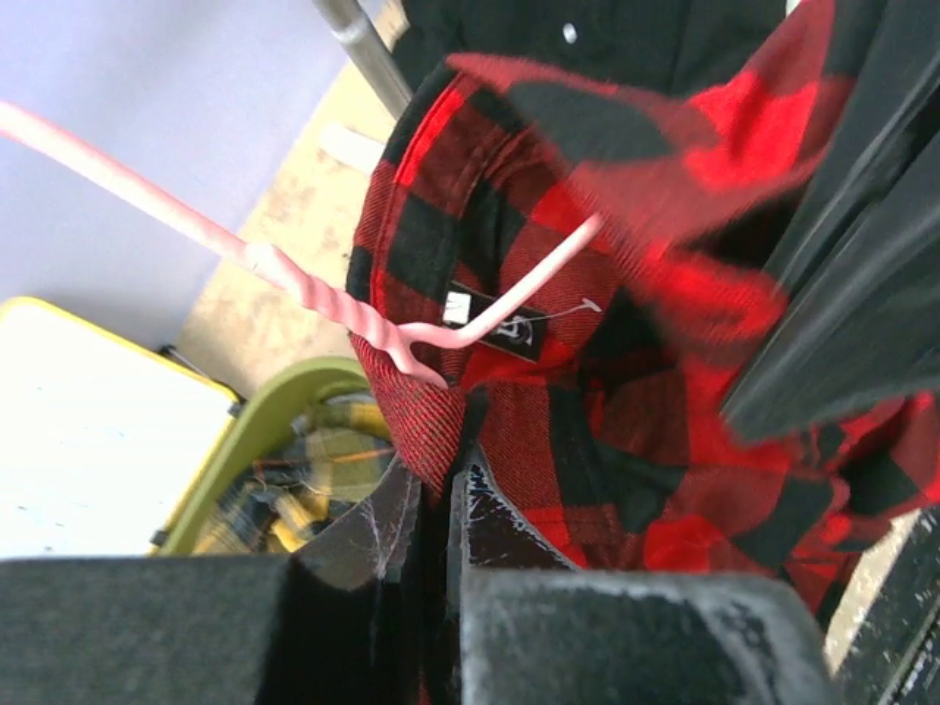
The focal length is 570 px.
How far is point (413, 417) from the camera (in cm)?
11.4
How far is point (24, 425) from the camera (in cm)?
50.9
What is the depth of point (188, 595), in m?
0.03
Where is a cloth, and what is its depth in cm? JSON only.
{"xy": [602, 434], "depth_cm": 20.6}
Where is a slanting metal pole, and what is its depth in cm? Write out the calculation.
Position in the image: (350, 25)
Edge pixels: (352, 61), (382, 41)
Apparent span = √((382 − 352)² + (61 − 41)²) = 36 px
True span ≈ 2.2 cm
Distance = focal length × true span / apparent span = 570 × 2.2 / 36 = 34.8 cm
